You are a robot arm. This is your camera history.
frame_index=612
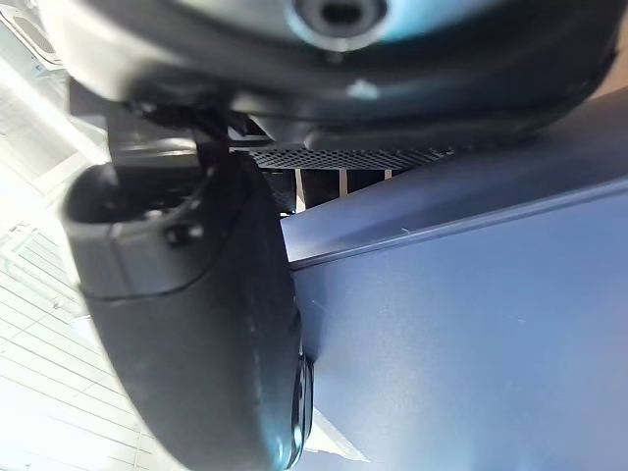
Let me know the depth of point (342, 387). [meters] 0.107 meters
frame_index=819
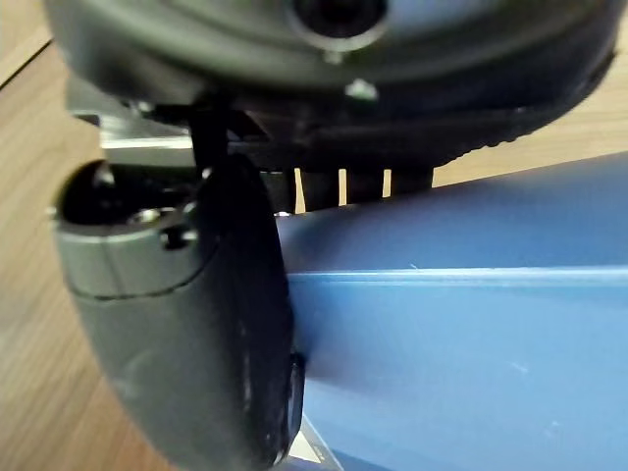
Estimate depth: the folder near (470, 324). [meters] 0.058 meters
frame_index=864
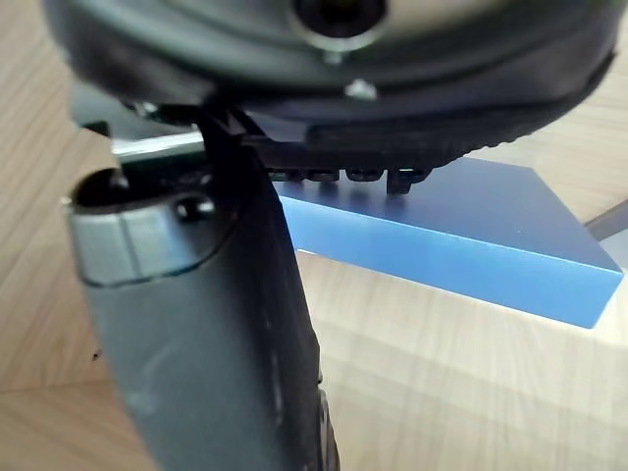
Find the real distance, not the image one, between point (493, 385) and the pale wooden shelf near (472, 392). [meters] 0.023 meters
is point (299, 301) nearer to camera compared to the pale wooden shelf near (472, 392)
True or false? true
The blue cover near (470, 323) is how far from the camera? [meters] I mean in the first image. 0.076 meters
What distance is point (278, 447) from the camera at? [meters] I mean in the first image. 0.075 meters
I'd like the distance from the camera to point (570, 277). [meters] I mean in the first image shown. 0.061 meters
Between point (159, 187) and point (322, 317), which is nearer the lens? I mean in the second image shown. point (159, 187)
